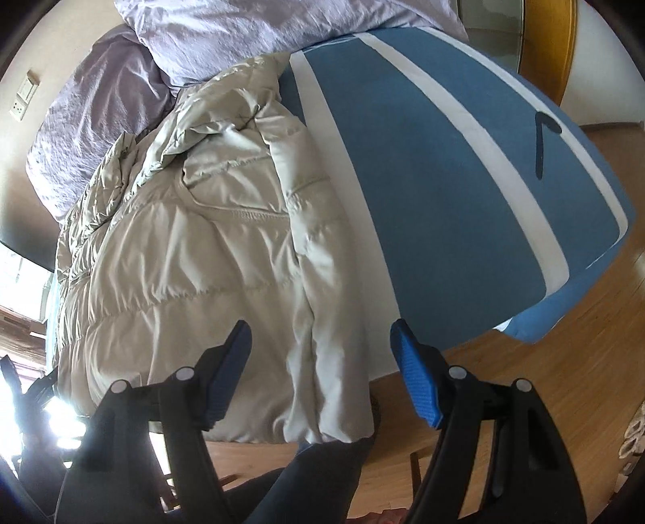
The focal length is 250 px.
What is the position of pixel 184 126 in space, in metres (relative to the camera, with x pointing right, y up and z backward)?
(-0.133, 0.134, -0.188)

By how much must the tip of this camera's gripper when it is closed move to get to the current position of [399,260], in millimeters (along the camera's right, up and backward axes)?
(48, 38, -21)

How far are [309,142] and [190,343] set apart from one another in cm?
16.5

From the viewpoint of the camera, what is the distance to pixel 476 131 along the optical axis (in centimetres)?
16.5

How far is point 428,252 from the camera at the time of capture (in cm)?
14.6

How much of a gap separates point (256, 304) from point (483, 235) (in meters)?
0.15

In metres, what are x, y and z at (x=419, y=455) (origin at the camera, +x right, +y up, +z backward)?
(0.367, -0.716, -0.662)

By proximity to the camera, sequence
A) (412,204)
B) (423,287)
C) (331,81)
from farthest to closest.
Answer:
(331,81), (412,204), (423,287)

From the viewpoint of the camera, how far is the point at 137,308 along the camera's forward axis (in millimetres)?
154

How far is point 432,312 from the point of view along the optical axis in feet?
0.44

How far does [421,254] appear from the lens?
0.15 m

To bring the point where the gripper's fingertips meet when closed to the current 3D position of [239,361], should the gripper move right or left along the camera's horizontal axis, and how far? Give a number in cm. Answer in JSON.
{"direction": "left", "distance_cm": 3.6}

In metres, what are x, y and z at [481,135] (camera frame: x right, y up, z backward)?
(0.141, 0.113, -0.162)

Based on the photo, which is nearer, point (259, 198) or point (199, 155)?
point (259, 198)

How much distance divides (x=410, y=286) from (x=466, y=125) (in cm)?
16.1

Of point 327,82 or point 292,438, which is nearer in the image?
point 292,438

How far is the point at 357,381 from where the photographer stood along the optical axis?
0.10 meters

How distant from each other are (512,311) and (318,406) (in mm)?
125

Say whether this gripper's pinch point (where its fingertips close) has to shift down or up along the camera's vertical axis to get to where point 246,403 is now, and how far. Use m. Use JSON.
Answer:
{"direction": "down", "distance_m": 0.039}

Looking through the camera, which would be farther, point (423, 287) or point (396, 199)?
point (396, 199)

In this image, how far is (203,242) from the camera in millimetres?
159

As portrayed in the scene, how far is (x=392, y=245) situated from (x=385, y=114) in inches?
5.47

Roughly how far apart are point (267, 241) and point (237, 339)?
74mm

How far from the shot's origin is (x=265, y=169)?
0.17 m

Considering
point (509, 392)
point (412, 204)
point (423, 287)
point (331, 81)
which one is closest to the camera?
point (509, 392)

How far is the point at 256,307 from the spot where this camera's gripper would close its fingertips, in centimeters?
4.1

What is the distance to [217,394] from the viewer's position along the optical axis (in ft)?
0.23
